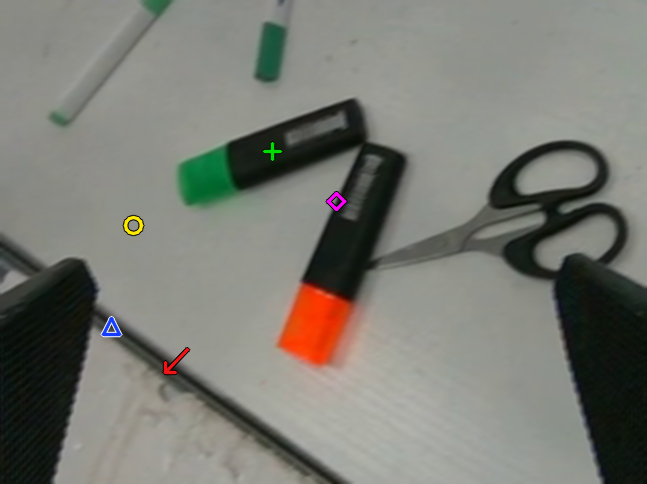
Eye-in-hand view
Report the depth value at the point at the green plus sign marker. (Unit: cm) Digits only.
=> 39.2
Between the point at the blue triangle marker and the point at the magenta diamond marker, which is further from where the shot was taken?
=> point at the blue triangle marker
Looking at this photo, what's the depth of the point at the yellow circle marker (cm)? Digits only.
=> 44.4
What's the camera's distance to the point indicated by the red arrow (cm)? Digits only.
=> 41.2
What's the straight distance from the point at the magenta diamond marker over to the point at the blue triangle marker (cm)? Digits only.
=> 15.1
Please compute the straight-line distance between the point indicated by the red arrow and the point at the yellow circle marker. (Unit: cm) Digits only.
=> 8.6
